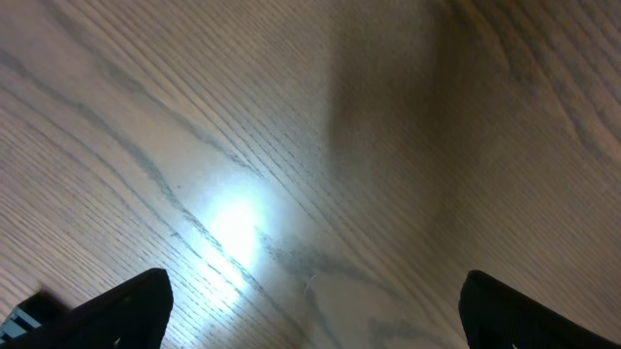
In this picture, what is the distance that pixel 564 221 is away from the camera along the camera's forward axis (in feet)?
0.82

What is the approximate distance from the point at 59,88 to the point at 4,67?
43 mm

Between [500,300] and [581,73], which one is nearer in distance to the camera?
[500,300]

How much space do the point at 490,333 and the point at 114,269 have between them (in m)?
0.28

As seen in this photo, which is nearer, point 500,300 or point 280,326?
point 500,300

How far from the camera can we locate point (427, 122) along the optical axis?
23.9 cm

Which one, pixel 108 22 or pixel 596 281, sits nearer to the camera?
pixel 108 22

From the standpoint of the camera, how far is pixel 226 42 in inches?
9.16

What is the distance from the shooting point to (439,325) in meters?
0.27

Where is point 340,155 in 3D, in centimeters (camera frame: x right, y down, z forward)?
(2.1, -1.5, 24.4)

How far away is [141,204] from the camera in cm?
25.3

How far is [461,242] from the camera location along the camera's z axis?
25.3 cm

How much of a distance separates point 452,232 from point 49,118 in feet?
1.08

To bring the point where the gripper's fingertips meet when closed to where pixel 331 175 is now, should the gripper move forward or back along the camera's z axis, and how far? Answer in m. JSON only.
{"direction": "forward", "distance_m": 0.151}

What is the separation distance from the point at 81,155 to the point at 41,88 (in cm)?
5.8

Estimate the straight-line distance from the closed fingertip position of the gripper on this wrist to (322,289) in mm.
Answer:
177

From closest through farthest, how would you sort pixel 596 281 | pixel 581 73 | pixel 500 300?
pixel 500 300
pixel 581 73
pixel 596 281

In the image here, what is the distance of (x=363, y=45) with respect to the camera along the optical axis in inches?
9.11

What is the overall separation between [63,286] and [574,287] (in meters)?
0.43

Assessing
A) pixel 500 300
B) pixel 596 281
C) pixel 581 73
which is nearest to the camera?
pixel 500 300

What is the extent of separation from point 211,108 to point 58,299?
0.21m

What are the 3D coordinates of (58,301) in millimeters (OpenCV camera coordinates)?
(-219, 108, 268)

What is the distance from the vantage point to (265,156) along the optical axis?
0.804 ft

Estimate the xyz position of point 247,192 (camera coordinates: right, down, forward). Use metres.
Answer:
(-0.052, 0.013, 0.250)

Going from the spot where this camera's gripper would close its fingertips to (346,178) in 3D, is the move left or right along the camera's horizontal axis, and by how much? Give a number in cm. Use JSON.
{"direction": "right", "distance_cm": 2.7}

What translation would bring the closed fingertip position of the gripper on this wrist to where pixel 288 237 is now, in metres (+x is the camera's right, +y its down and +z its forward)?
(-0.019, 0.017, 0.159)

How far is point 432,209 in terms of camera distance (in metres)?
0.25
